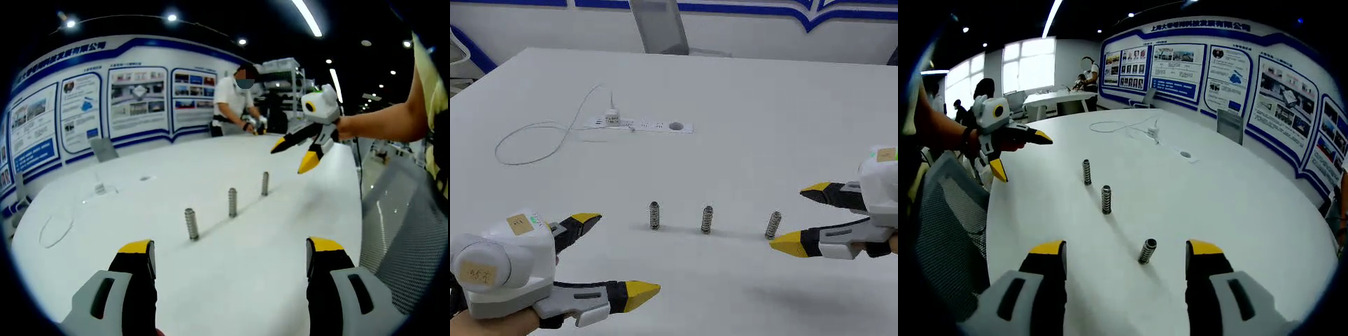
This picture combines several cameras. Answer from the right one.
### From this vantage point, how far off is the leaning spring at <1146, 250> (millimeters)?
The camera is 166 mm from the leaning spring at <1146, 250>.

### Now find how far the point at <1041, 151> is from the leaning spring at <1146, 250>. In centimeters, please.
About 43.0 cm.

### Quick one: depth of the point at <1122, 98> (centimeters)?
Roughly 340.3 cm.

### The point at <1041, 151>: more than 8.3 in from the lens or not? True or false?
True

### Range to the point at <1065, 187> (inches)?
That's 11.9 in.

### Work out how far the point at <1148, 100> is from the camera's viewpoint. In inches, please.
It's about 97.1 in away.

